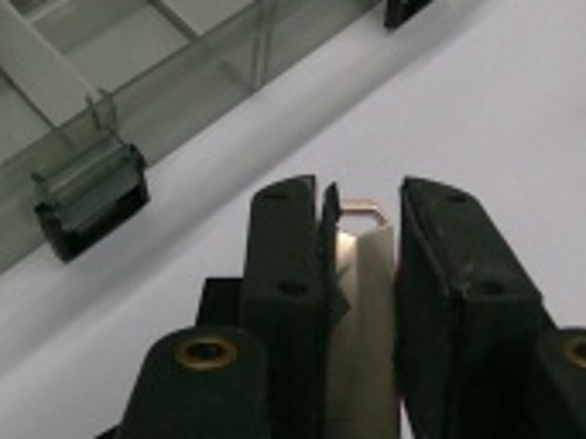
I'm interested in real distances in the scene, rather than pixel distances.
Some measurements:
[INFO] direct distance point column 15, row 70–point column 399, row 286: 0.144 metres.
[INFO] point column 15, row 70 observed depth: 0.198 metres.
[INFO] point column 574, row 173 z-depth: 0.213 metres.
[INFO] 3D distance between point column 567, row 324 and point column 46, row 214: 0.132 metres.
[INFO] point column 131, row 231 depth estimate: 0.193 metres.
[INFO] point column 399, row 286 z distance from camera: 0.093 metres.
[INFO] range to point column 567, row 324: 0.192 metres.
